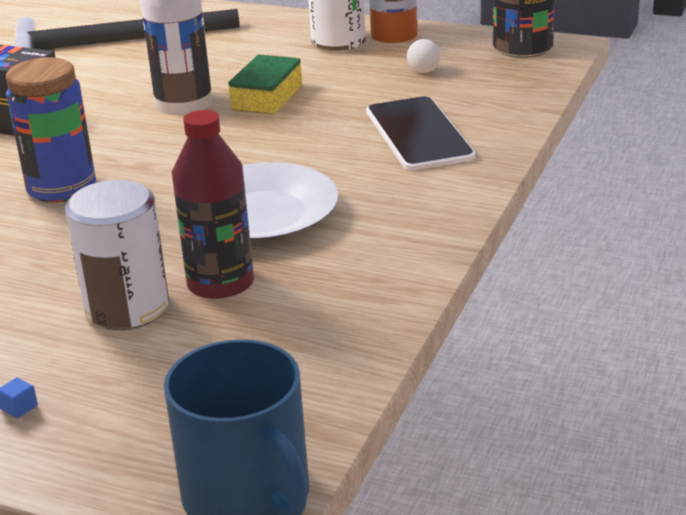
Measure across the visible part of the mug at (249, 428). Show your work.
True size: about 8.9 cm
Opposite edges: (171, 435), (303, 424)
Size in pixels = sqrt((303 - 171)^2 + (435 - 424)^2) = 132 px
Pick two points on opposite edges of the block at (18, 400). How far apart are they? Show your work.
True size: about 2.7 cm
Opposite edges: (7, 383), (26, 412)
Size in pixels = sqrt((26 - 7)^2 + (412 - 383)^2) = 35 px
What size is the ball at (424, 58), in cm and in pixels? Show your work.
True size: about 3.8 cm
Opposite edges: (424, 39), (424, 72)
Size in pixels = 72 - 39 = 33 px
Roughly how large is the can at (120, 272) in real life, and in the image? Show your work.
True size: about 12.6 cm
Opposite edges: (106, 181), (130, 329)
Size in pixels = sqrt((130 - 106)^2 + (329 - 181)^2) = 150 px
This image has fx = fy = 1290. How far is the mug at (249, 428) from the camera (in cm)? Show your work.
Distance = focal length * true size / size in pixels = 1290 * 8.9 / 132 = 87.0 cm
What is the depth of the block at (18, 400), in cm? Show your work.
Distance = focal length * true size / size in pixels = 1290 * 2.7 / 35 = 99.5 cm
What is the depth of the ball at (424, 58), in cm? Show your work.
Distance = focal length * true size / size in pixels = 1290 * 3.8 / 33 = 148.5 cm
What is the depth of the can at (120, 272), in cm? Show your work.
Distance = focal length * true size / size in pixels = 1290 * 12.6 / 150 = 108.4 cm
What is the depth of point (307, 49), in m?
1.617
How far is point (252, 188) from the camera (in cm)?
129.3
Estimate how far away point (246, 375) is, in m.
0.916
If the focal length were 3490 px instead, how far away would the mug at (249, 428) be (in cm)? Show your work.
Distance = focal length * true size / size in pixels = 3490 * 8.9 / 132 = 235.3 cm
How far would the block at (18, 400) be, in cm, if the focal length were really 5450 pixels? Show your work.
Distance = focal length * true size / size in pixels = 5450 * 2.7 / 35 = 420.4 cm
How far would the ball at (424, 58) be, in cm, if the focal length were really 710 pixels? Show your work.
Distance = focal length * true size / size in pixels = 710 * 3.8 / 33 = 81.8 cm
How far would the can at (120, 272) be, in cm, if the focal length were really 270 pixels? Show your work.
Distance = focal length * true size / size in pixels = 270 * 12.6 / 150 = 22.7 cm
